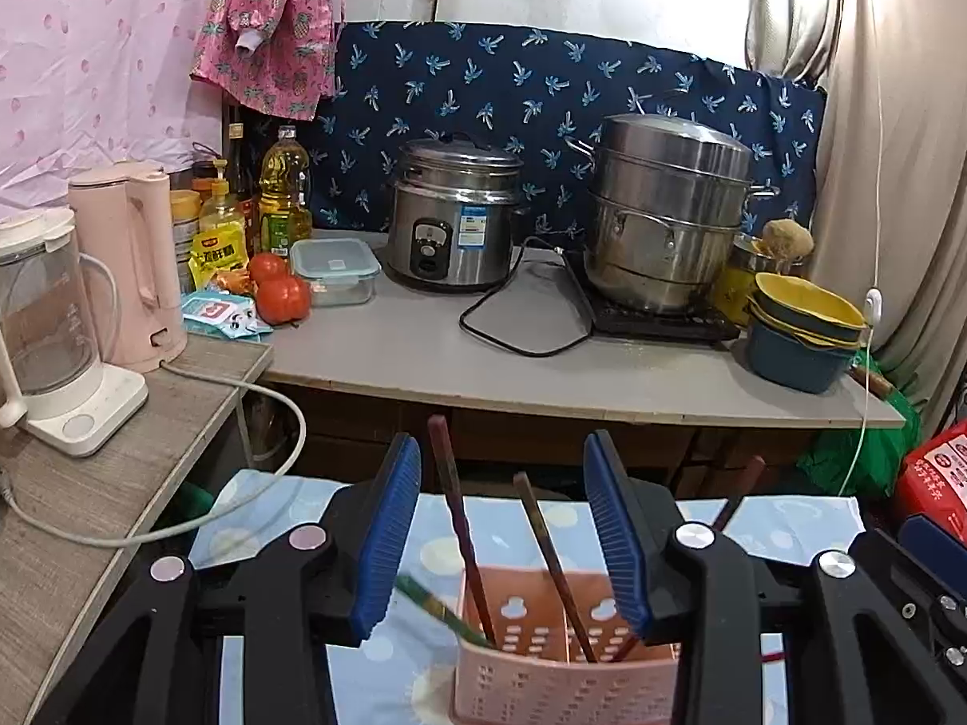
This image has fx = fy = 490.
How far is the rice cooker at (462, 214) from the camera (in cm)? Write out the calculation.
Physical size ≈ 22.2 cm
Edges: (392, 202), (513, 224)
Size in pixels = √((513 − 392)² + (224 − 202)²) = 123 px
Depth = focal length × physical size / size in pixels = 490 × 22.2 / 123 = 88.4 cm
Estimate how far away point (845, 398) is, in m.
0.724
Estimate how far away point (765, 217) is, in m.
1.022
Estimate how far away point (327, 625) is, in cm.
6.2
